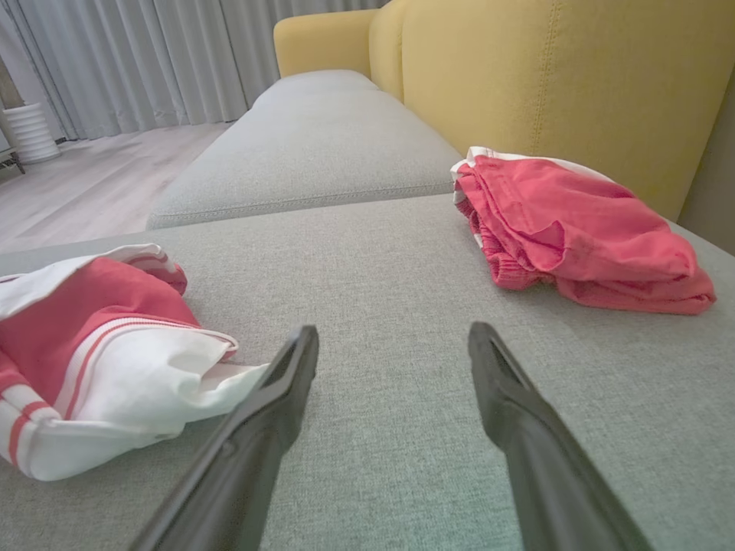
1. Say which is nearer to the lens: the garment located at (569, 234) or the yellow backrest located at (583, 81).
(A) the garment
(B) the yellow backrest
(A)
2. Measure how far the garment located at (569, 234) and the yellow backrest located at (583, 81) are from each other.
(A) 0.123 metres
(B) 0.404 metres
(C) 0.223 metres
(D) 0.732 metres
(B)
